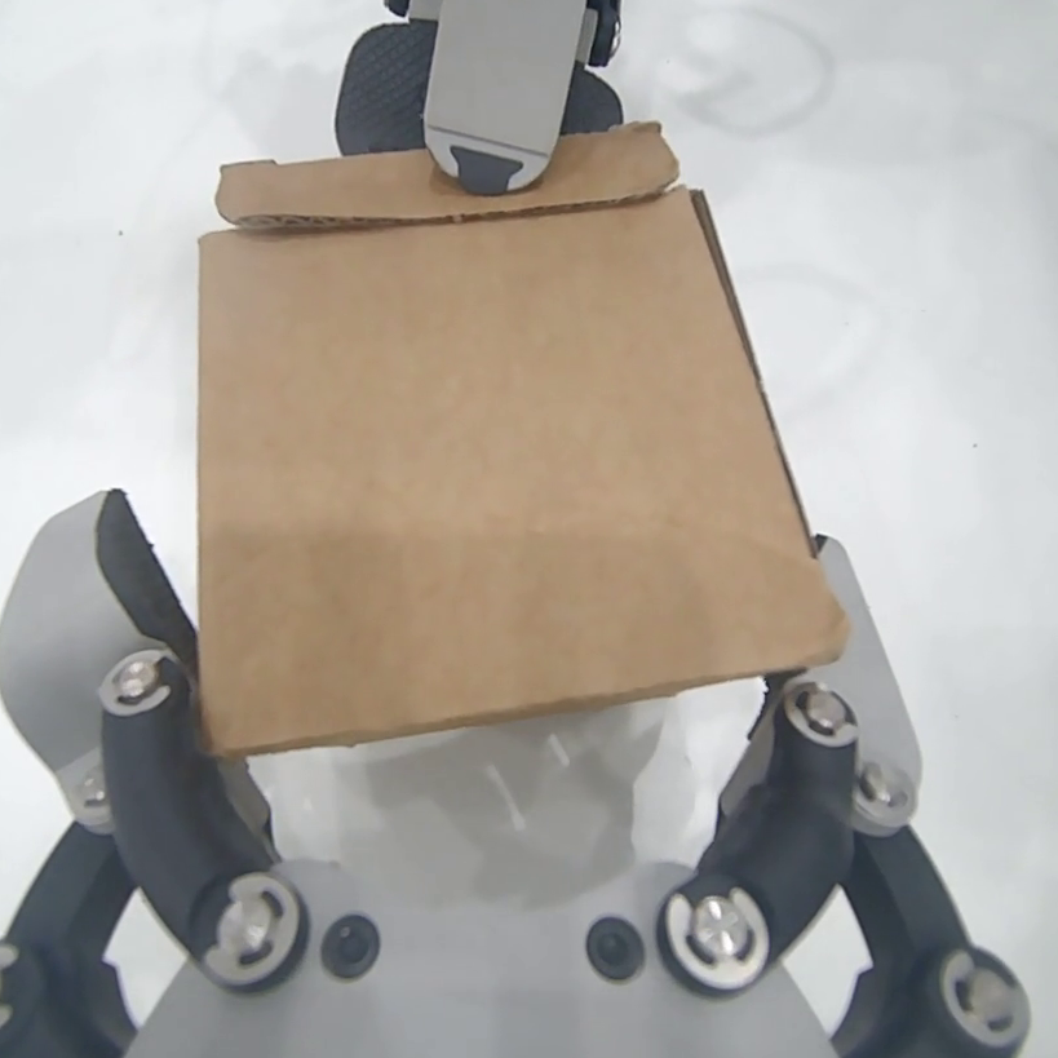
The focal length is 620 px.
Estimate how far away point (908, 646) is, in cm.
15.4
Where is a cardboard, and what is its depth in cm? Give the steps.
Position in the image: (496, 479)
Endpoints: (199, 464), (765, 404)
Apparent size = √((765 - 199)² + (464 - 404)²) = 569 px
Physical size ≈ 8.6 cm
Distance from the camera = focal length × physical size / apparent size = 620 × 8.6 / 569 = 9.4 cm
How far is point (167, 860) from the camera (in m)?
0.067
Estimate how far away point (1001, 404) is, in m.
0.179
